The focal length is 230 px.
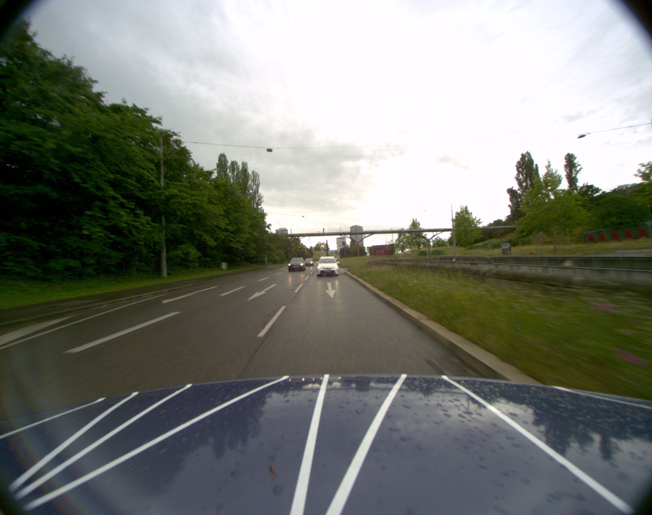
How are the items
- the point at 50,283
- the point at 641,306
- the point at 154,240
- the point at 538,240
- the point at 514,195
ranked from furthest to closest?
1. the point at 514,195
2. the point at 538,240
3. the point at 154,240
4. the point at 50,283
5. the point at 641,306

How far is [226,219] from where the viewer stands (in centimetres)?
2628

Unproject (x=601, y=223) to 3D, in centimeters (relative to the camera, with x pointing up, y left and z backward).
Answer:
(695, -5191, -4333)

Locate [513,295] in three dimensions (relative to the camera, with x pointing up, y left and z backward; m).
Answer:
(-0.91, -4.79, -5.90)

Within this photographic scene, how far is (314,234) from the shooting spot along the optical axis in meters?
65.5

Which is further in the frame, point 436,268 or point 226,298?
point 436,268

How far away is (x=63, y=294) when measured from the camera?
36.1ft

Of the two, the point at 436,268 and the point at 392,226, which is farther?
the point at 392,226

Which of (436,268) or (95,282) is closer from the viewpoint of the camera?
(436,268)

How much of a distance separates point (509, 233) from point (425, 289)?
88506 millimetres

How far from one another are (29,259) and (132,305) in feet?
26.6

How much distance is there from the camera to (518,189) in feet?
219

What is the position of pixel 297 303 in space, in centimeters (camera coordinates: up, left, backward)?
(-158, 110, -840)

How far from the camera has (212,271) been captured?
25.2m

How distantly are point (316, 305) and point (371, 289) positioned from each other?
284cm

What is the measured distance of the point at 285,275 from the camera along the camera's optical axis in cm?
2091

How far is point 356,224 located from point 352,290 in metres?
54.5

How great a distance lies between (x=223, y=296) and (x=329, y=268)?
10018mm

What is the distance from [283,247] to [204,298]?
47351mm

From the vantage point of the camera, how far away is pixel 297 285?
1382 cm

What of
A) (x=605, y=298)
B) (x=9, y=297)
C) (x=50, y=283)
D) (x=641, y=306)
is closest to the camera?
(x=641, y=306)

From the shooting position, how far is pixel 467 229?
168 feet

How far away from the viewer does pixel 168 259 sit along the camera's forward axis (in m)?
19.6
